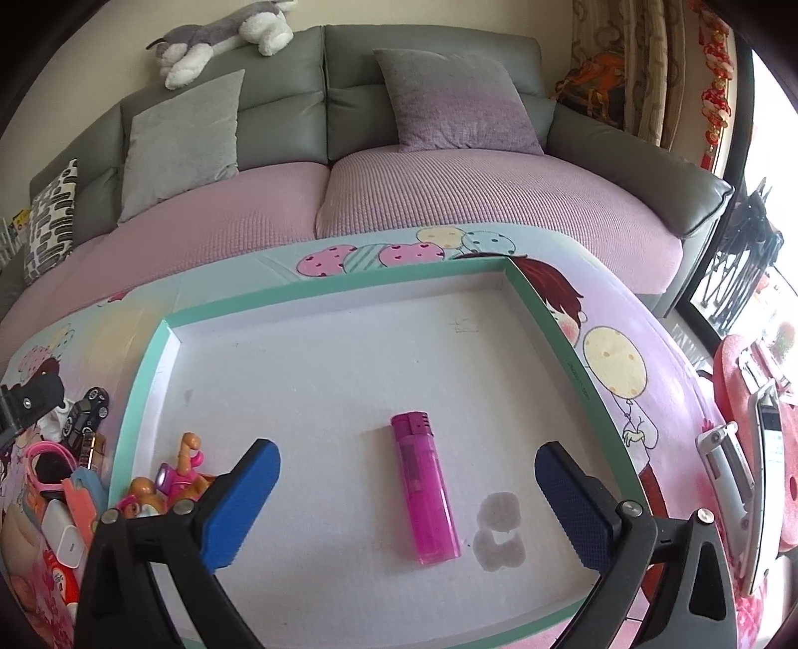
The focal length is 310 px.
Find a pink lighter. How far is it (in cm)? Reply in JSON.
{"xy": [424, 489], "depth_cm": 13.9}
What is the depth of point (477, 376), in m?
0.19
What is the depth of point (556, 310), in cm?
22.5
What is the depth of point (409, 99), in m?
0.57
